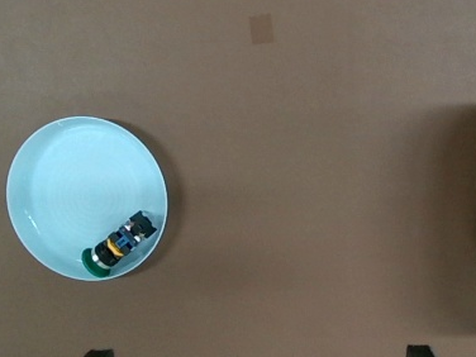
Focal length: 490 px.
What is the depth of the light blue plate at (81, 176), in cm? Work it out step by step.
Actual size ≈ 18.3 cm
Edges: (86, 117), (86, 280)
Size in the image = 280 - 117 = 163 px
Depth = focal length * actual size / size in the image = 490 * 18.3 / 163 = 55.0 cm
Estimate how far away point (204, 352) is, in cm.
57.2
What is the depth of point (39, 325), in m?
0.58
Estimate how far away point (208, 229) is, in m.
0.55
